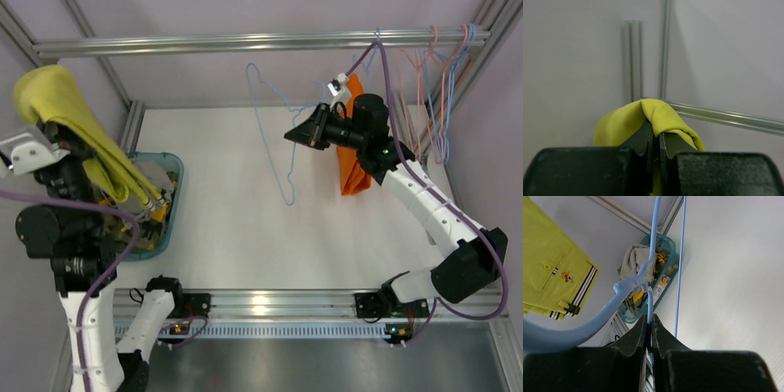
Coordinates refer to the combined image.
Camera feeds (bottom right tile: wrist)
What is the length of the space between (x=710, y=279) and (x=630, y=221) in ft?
1.313

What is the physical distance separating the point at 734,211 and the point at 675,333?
1.413 ft

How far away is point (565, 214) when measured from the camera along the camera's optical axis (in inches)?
22.36

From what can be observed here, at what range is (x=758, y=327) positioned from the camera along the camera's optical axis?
14.25 inches

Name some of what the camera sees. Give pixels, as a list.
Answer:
- bare blue hanger (630, 283)

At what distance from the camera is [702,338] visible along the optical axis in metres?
0.460

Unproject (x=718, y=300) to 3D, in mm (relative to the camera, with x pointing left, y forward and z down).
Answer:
(-185, 453, 14)

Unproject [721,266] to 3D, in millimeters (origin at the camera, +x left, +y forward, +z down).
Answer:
(-203, 475, -85)

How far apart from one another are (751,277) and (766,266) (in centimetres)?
4.0

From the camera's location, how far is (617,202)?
0.599 metres

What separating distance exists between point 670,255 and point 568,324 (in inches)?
23.30

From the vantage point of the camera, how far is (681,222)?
0.670 m

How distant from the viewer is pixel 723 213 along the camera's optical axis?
1.704 ft

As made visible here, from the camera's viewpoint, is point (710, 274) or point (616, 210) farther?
point (616, 210)

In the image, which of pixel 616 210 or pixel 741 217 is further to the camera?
pixel 616 210

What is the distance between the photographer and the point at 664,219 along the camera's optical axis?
2.450 feet

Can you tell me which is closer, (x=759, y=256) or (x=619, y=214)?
(x=759, y=256)

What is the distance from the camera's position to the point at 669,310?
1.930 ft
